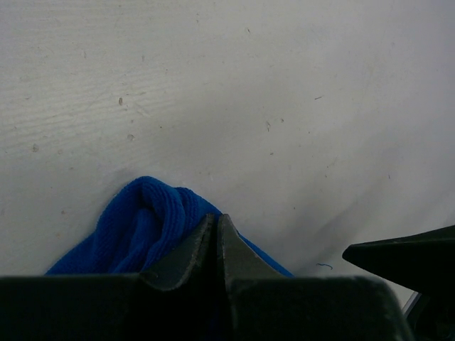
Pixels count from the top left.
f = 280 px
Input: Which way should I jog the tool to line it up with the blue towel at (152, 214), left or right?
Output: Left
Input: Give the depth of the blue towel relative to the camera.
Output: 13.5cm
